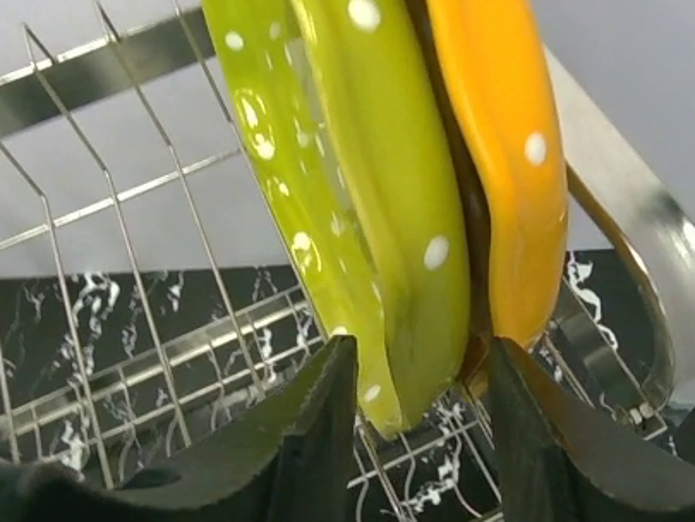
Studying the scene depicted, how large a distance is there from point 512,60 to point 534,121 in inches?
0.45

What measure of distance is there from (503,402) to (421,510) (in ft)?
1.48

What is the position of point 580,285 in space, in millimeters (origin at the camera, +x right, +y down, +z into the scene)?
(217, 23, 607)

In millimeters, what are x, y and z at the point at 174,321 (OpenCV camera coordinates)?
(-163, 58, 663)

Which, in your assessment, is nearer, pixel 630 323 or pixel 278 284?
pixel 630 323

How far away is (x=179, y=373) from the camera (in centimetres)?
63.3

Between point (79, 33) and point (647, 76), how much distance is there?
1.193 feet

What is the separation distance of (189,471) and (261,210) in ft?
1.72

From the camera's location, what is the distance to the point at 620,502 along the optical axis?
0.177ft

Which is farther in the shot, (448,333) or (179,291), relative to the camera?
(179,291)

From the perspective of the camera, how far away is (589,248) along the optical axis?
0.62 m

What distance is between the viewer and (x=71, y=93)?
1.034ft

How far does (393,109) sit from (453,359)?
0.06m

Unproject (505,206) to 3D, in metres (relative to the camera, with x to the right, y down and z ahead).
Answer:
(0.029, -0.010, 0.121)

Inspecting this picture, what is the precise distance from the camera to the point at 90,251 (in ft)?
2.21

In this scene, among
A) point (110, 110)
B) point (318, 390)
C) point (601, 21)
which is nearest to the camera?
point (318, 390)

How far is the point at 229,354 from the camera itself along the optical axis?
2.082ft

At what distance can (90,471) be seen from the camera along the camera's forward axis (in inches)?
23.68

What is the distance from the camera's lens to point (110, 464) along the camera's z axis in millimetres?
601

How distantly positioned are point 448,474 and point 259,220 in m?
0.27

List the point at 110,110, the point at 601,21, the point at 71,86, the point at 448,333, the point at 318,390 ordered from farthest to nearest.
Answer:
the point at 110,110, the point at 601,21, the point at 71,86, the point at 448,333, the point at 318,390

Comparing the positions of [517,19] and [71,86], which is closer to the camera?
[517,19]

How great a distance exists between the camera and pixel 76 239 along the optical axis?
0.65m
